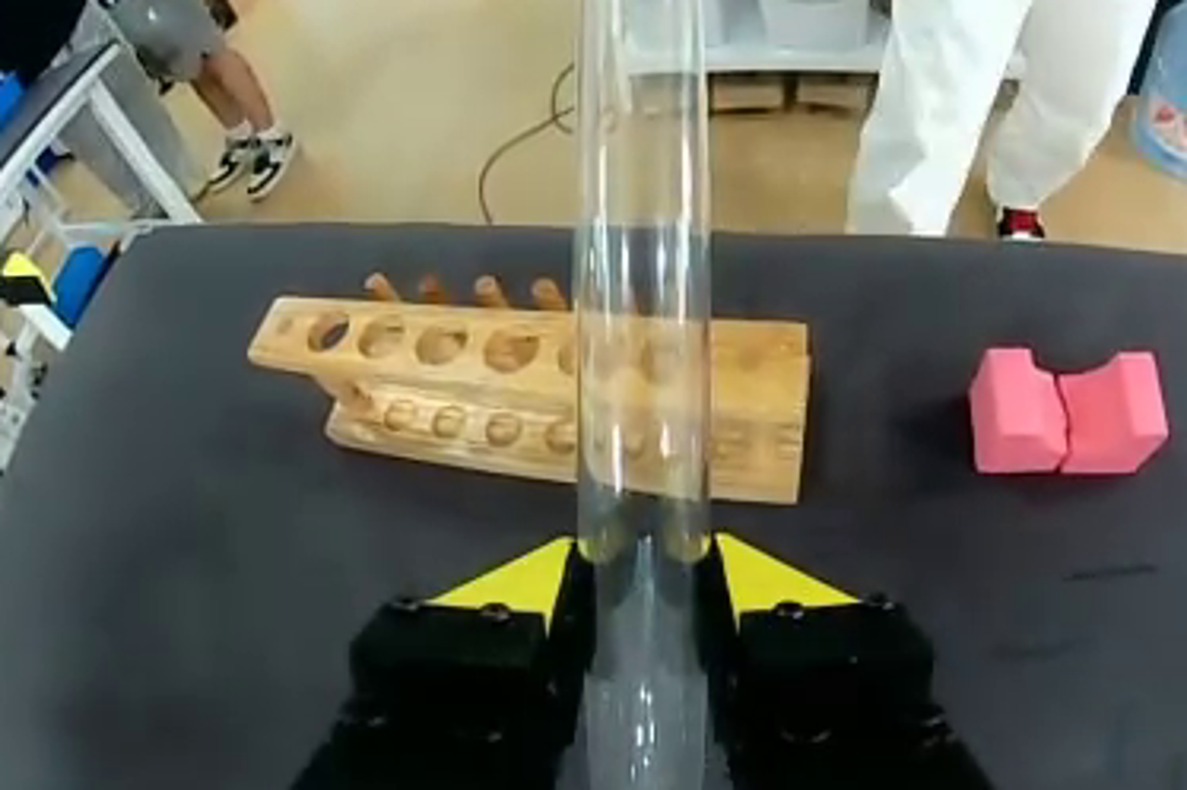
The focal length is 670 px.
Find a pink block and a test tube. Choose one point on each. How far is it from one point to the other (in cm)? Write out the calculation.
Pink block: at (1017, 410), depth ≈ 24.2 cm
Test tube: at (645, 172), depth ≈ 10.7 cm
Offset across the image ≈ 15.9 cm
Depth offset = 24.2 − 10.7 = 13.5 cm
Total distance = √(offset across the image² + depth offset²) = √(15.9² + 13.5²) = 20.9 cm
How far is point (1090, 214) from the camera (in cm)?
125.7
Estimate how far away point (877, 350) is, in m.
0.31
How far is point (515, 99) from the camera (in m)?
1.88
